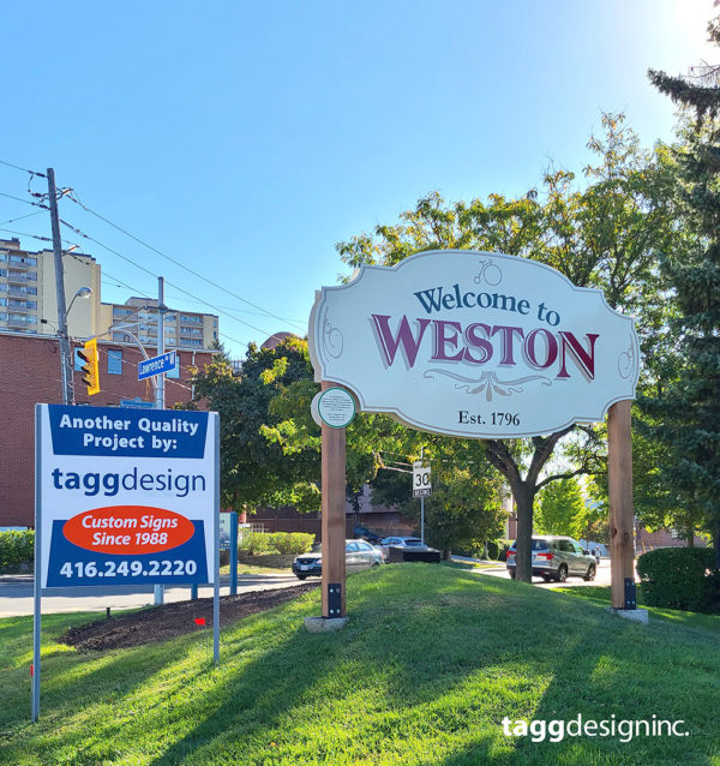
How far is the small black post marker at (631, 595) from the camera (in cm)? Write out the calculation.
Edge pixels: (630, 578), (630, 609)
Actual size across the line of sight ≈ 40.4 cm
Apparent size = 609 - 578 = 31 px
Focal length ≈ 760 px
Distance = focal length · actual size / apparent size = 760 · 40.4 / 31 = 990.5 cm
